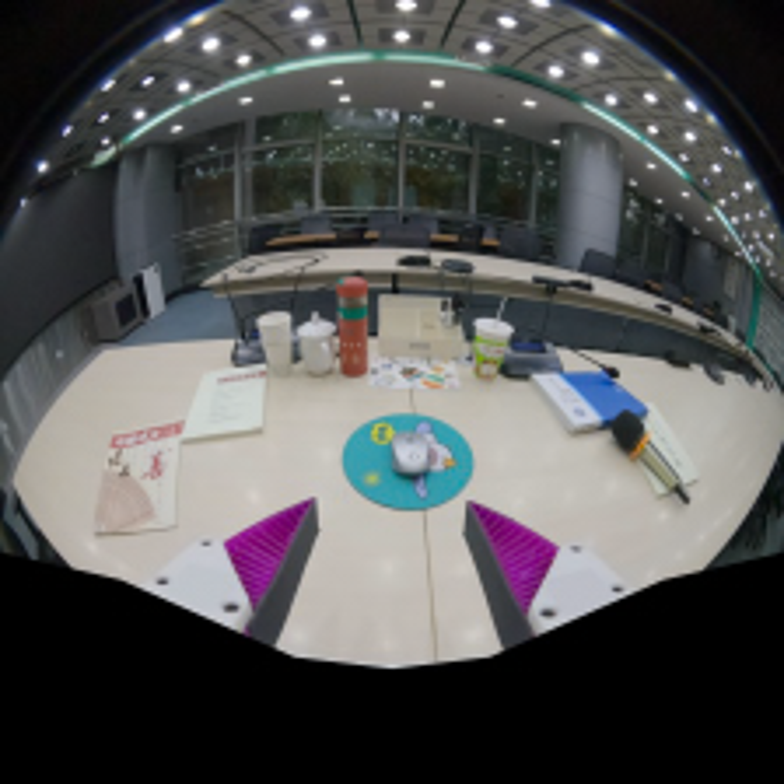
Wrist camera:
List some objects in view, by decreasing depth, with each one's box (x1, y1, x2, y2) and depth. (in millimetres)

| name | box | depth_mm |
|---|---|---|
| black microphone | [532, 276, 592, 294] | 1701 |
| beige box | [378, 294, 466, 360] | 808 |
| black microphone | [224, 273, 266, 368] | 755 |
| sticker sheet | [368, 357, 458, 388] | 740 |
| white paper cup | [262, 343, 290, 378] | 675 |
| white lidded mug | [298, 312, 336, 374] | 657 |
| blue folder | [564, 371, 648, 427] | 644 |
| white paper cup | [472, 318, 514, 382] | 641 |
| red bottle | [336, 276, 368, 378] | 635 |
| white paper cup | [256, 312, 290, 346] | 625 |
| beige booklet | [182, 364, 266, 441] | 602 |
| teal round mouse pad | [343, 413, 472, 511] | 514 |
| silver computer mouse | [392, 430, 430, 476] | 468 |

